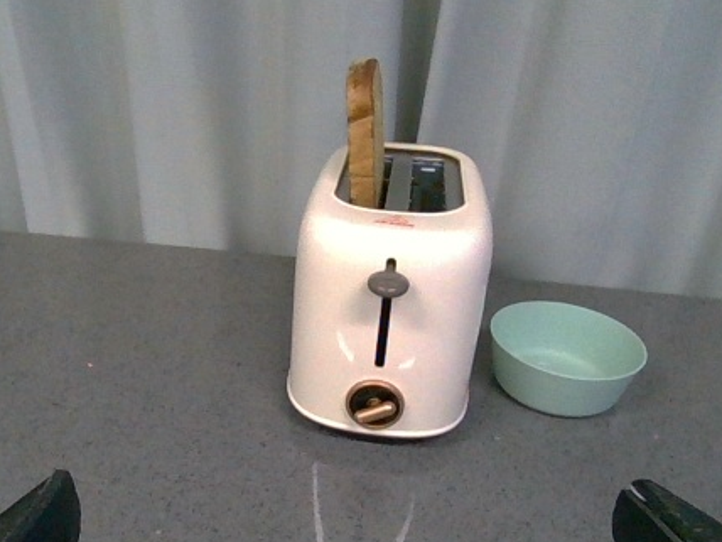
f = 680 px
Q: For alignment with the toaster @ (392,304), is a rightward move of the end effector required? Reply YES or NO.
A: YES
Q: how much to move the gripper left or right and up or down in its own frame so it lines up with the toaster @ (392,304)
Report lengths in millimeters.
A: right: 60, then down: 109
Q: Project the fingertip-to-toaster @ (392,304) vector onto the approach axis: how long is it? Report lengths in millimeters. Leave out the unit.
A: 296
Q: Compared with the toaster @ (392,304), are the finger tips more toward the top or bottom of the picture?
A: bottom
